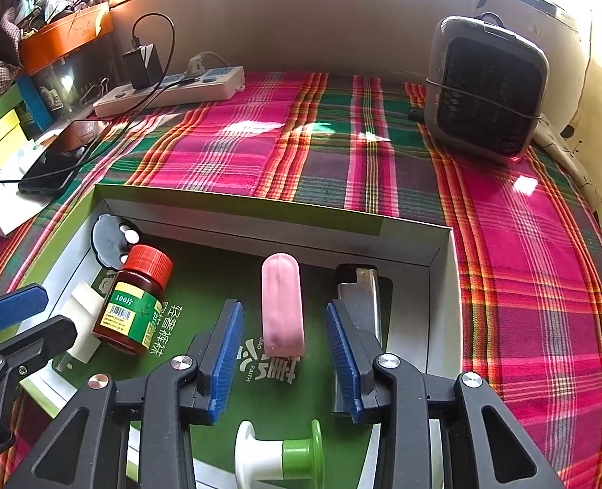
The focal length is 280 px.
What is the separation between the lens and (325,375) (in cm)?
12.5

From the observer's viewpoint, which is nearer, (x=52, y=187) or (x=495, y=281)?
(x=495, y=281)

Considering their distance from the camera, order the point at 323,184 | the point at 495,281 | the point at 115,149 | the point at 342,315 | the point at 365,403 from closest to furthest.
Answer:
the point at 365,403, the point at 342,315, the point at 495,281, the point at 323,184, the point at 115,149

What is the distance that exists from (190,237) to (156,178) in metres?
0.09

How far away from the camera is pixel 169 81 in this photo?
0.33 metres

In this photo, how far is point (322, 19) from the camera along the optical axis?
336mm

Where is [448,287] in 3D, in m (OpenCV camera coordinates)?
(0.072, 0.021, 0.123)

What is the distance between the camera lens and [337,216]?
5.72 inches

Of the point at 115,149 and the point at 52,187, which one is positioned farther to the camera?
the point at 115,149

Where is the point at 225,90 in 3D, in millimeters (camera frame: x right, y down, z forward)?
(-94, -197, 315)

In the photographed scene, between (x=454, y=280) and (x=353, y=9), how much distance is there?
0.42m

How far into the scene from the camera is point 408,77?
0.37 meters

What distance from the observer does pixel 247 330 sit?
0.14m

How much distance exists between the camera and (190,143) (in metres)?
0.25

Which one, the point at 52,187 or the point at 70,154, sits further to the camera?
the point at 70,154

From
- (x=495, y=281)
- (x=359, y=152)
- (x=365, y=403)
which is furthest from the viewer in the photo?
(x=359, y=152)

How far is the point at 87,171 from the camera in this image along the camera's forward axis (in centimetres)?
24.6

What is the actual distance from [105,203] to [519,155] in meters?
0.37

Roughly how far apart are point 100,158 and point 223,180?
0.18m

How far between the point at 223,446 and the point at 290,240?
11.7cm

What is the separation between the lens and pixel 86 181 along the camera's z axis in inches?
9.18

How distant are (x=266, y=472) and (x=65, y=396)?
0.423 ft

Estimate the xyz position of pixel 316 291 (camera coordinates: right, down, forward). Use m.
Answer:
(0.009, 0.025, 0.153)
